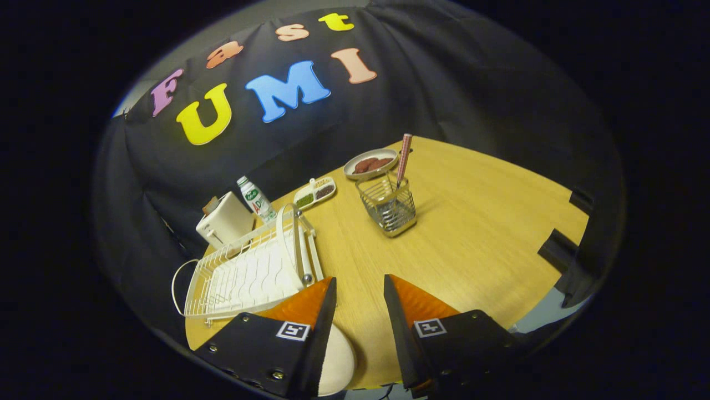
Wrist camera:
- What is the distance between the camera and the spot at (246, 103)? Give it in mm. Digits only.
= 568
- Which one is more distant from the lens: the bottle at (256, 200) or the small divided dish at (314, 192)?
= small divided dish
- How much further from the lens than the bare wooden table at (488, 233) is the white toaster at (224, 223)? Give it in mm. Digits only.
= 180
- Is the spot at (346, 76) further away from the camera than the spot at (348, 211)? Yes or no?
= Yes.
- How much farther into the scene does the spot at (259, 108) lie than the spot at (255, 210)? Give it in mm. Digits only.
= 105
